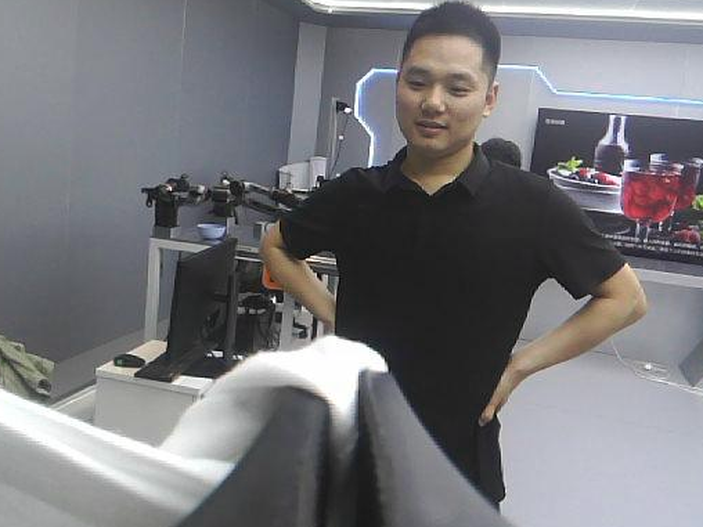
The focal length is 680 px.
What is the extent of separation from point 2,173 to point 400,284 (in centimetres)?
230.5

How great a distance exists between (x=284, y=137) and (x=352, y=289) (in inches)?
174.15

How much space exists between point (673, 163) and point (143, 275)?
3.64 m

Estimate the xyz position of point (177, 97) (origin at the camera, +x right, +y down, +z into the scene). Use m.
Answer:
(-1.057, -1.011, 4.112)

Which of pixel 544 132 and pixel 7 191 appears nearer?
pixel 7 191

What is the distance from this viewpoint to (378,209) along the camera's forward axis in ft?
4.48

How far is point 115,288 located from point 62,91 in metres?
1.17

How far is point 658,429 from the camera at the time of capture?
3.88 meters

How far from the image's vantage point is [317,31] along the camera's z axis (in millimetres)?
5571

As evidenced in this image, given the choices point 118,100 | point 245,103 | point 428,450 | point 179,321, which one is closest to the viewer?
point 428,450

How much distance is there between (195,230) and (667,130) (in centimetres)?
337.5

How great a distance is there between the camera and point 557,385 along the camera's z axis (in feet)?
14.52

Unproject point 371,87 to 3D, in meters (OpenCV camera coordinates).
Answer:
(0.160, -1.402, 5.410)

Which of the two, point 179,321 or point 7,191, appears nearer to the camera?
point 179,321

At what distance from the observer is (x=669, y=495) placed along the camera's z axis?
313.4cm

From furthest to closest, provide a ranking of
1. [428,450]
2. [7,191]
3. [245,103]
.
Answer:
[245,103]
[7,191]
[428,450]

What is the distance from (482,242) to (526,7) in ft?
11.83

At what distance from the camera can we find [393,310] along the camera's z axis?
53.45 inches

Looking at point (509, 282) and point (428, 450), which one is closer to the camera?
point (428, 450)

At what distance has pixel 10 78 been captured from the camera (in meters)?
2.88

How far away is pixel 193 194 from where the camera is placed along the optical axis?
10.578 feet

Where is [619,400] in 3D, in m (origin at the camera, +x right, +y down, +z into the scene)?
(1.623, 0.829, 4.256)

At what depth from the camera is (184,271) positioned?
2.22m
